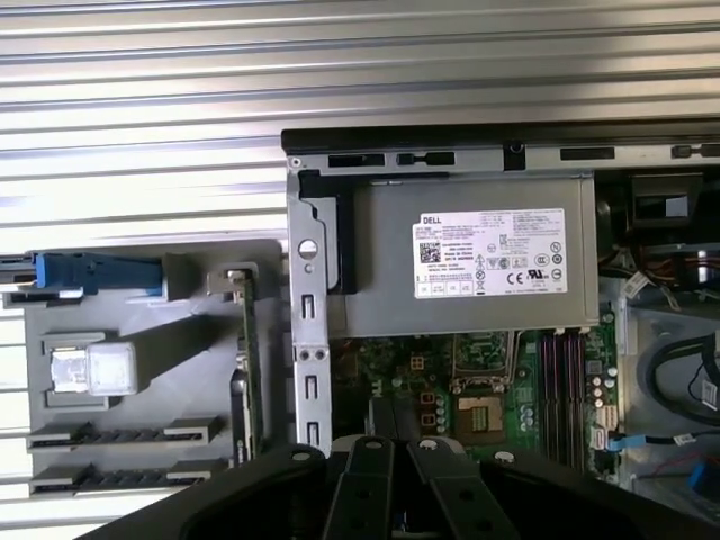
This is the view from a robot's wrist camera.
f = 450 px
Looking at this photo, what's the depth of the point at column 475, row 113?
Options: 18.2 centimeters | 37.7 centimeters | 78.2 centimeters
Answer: 37.7 centimeters
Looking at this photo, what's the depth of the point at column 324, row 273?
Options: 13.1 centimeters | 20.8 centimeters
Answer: 20.8 centimeters
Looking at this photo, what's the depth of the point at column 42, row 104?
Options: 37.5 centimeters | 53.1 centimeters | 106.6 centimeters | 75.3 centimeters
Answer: 37.5 centimeters
